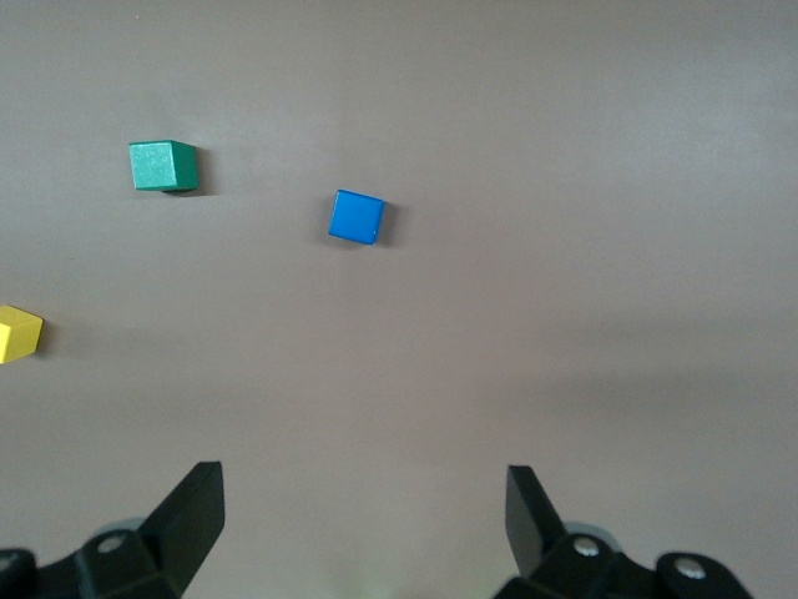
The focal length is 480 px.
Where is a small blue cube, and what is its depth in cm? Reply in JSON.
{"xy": [355, 219], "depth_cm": 51.0}
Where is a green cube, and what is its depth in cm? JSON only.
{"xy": [162, 165], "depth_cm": 51.5}
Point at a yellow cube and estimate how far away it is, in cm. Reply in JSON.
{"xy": [20, 327], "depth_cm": 56.5}
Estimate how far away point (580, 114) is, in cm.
53.0
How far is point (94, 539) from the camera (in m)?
0.106
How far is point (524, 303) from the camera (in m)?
0.570
